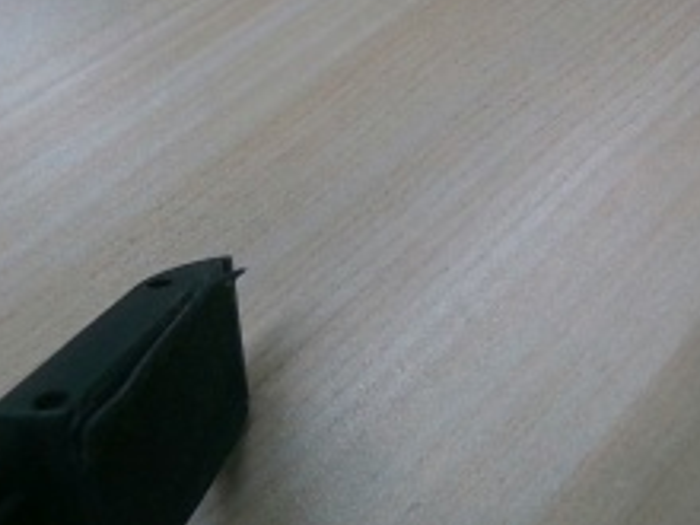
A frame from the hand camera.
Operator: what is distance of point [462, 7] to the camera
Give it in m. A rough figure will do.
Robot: 0.14 m
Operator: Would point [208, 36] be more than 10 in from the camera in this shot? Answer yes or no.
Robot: no
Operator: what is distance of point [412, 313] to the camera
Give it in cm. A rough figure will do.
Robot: 11 cm
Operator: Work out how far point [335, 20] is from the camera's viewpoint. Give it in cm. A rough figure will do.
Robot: 14 cm
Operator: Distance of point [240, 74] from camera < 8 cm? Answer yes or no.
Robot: no
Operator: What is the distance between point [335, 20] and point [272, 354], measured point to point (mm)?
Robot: 71 mm
